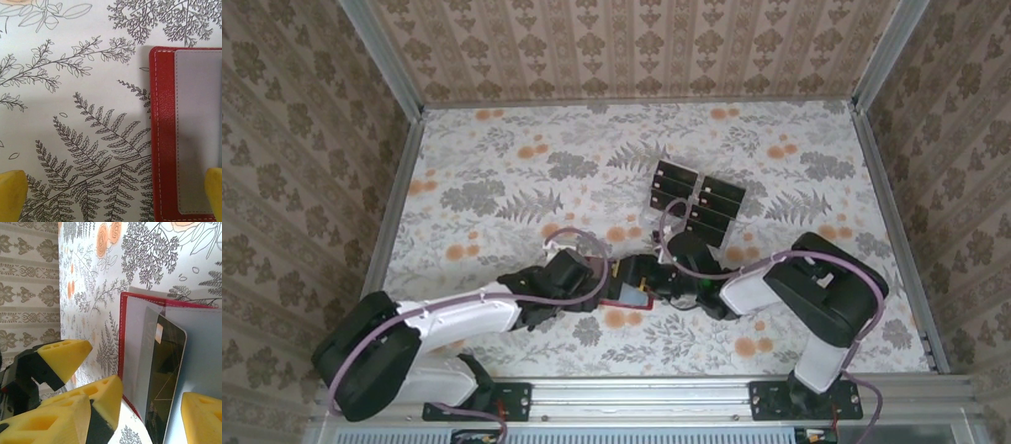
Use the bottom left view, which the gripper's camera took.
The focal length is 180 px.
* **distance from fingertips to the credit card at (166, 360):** 1.4 in
